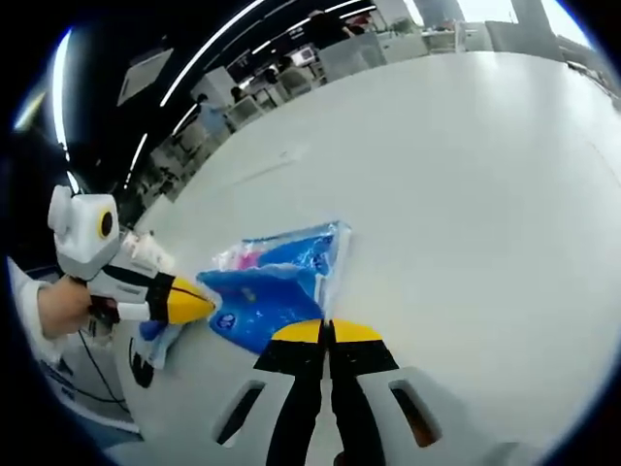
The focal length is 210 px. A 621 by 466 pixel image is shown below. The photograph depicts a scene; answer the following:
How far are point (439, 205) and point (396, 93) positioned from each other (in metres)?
0.304

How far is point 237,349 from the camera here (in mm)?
142

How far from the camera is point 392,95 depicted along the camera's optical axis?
318 mm

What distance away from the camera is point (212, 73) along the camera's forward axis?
3378mm

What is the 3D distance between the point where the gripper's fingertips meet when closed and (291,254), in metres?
0.062

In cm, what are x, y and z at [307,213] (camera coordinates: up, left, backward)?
(1.4, 1.6, -20.9)

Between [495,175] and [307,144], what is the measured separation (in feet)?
0.940

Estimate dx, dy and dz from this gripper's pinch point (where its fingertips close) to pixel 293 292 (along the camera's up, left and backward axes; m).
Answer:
(0.012, 0.030, -0.003)

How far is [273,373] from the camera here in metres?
0.059

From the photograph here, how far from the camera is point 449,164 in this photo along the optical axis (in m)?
0.156

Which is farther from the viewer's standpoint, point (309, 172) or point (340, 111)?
point (340, 111)

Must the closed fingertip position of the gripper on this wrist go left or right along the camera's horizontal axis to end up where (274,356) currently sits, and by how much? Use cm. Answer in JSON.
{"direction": "left", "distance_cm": 3.1}

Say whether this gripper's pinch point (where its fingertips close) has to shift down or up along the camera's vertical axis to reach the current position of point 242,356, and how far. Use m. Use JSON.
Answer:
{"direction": "down", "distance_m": 0.052}

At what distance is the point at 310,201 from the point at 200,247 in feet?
0.696

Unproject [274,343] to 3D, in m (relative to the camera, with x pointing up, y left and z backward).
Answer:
(-0.052, 0.022, -0.080)

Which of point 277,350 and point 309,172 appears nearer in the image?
point 277,350

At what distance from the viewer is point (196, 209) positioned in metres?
0.445

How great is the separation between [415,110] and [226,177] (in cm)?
44.1

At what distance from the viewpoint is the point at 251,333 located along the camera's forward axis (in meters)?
0.139

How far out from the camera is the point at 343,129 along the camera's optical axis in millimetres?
304

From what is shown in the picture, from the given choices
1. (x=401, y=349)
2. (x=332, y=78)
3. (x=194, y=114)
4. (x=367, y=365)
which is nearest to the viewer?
(x=367, y=365)

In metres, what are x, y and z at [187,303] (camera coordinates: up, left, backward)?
(-0.069, 0.121, -0.147)

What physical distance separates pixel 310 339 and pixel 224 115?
3.864m

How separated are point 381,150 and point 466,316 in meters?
0.189

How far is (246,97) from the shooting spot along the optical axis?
232.6cm

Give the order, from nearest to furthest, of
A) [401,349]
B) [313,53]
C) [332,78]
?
[401,349] → [332,78] → [313,53]

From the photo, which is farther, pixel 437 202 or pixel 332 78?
pixel 332 78
